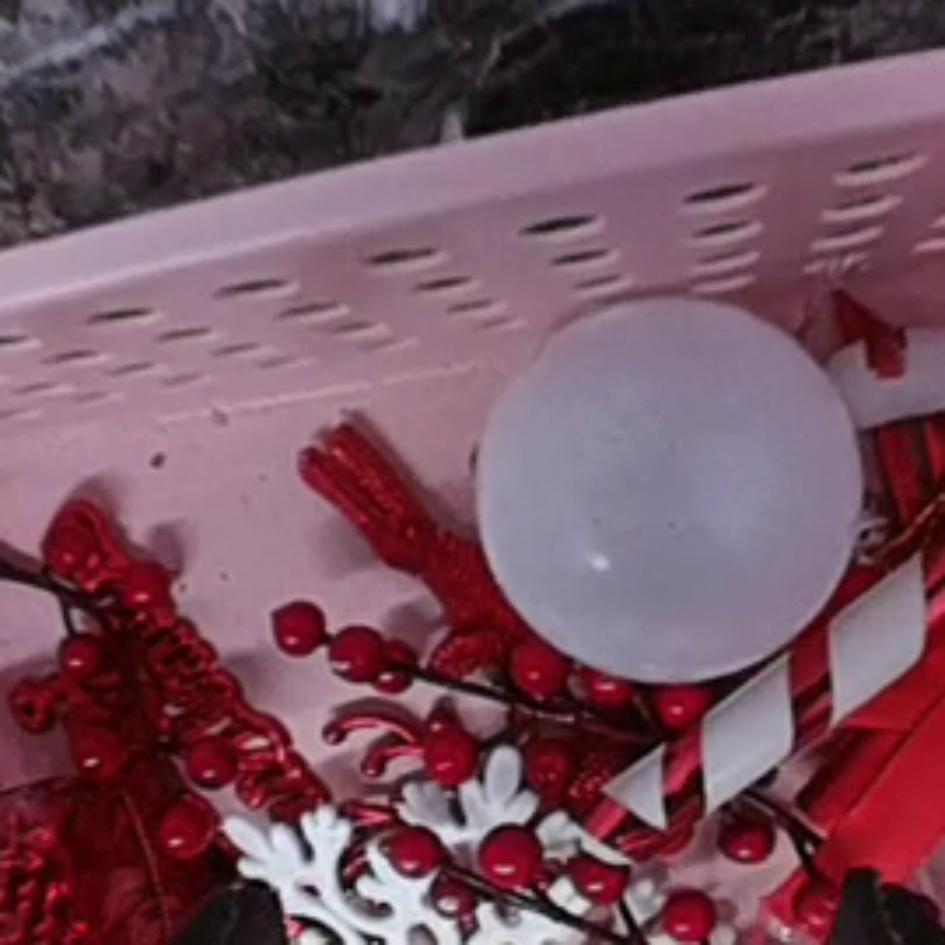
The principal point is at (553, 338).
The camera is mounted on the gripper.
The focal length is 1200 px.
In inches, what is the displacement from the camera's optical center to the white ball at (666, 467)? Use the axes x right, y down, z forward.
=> 0.5, 0.6, 5.3
